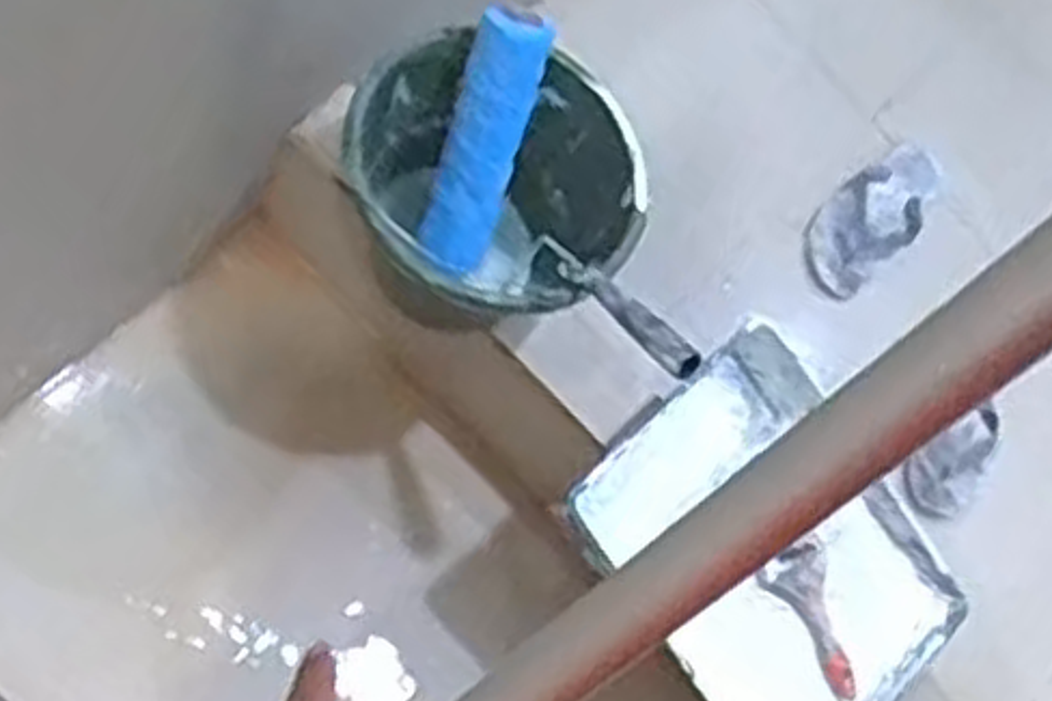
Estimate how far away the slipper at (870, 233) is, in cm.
168.9
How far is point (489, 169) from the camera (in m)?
1.098
